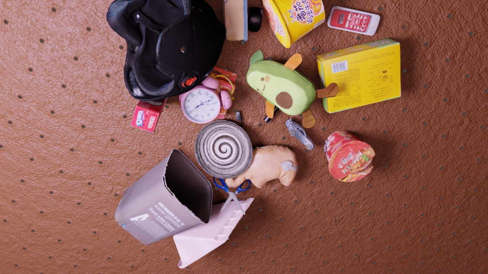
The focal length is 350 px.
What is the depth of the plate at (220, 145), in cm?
104.1
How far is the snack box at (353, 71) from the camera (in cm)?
96.7
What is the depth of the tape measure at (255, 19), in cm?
88.3
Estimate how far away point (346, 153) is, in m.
1.00
